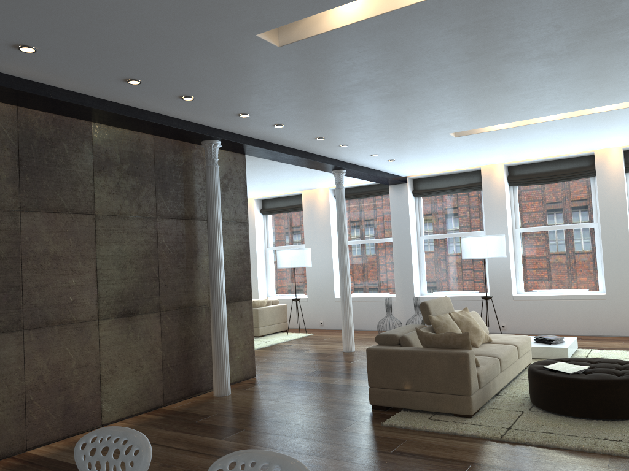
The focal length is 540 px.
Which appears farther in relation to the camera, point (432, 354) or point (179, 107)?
point (179, 107)

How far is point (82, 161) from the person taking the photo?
513cm

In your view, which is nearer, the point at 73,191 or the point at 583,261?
the point at 73,191

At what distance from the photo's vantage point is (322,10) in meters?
3.38

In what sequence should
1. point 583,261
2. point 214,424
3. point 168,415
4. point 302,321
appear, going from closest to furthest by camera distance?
point 214,424 < point 168,415 < point 583,261 < point 302,321

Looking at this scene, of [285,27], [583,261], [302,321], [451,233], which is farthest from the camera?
[302,321]

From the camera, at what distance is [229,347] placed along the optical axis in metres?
6.65

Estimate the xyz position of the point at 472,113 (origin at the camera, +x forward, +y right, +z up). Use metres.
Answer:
(6.06, 1.76, 1.36)

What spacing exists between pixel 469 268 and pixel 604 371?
18.5 ft

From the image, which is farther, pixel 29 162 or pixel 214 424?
pixel 214 424

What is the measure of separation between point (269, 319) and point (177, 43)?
7.89 m

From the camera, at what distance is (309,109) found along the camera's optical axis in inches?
218

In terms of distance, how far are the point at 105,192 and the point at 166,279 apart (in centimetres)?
115

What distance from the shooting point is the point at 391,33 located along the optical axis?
12.4ft

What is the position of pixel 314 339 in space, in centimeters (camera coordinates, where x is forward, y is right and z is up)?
(1020, -1, -195)

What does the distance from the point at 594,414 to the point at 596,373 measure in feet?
1.21

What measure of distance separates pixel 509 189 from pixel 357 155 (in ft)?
11.3

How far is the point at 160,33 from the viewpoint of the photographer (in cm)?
359

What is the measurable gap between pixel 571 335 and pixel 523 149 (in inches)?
128

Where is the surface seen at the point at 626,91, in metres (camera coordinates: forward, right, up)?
(5.49, 3.14, 1.46)

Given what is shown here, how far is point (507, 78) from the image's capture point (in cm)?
488

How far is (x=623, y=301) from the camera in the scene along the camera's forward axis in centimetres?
863

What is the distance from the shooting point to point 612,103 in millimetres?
5931
